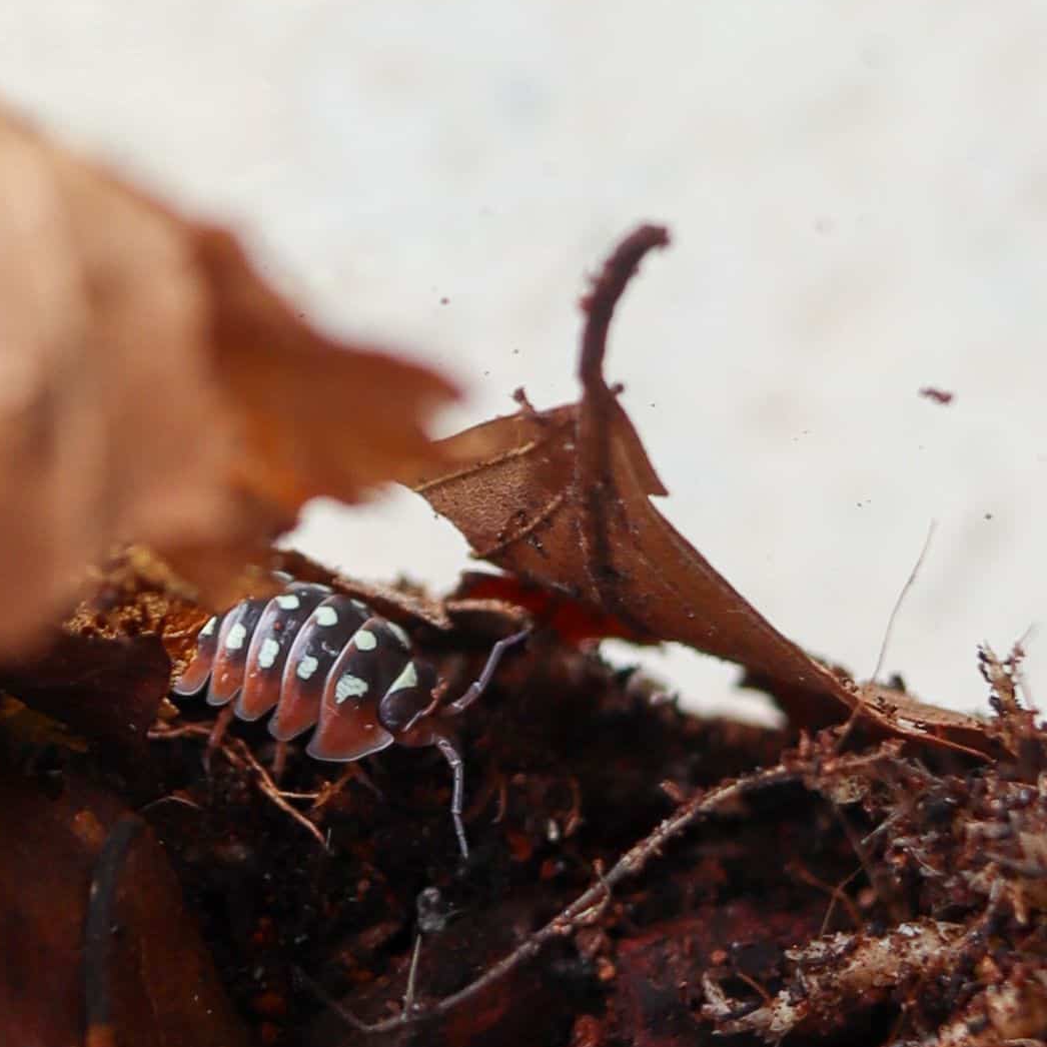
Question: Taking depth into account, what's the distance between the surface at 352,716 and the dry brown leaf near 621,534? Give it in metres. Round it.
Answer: 0.03 metres

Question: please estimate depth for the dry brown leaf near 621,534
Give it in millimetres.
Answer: 111 millimetres

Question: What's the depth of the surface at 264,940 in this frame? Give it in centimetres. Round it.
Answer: 11 centimetres

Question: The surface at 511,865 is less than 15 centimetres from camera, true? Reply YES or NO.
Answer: YES

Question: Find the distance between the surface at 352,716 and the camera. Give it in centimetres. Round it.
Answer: 13 centimetres

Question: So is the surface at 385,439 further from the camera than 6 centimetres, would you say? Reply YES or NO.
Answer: YES

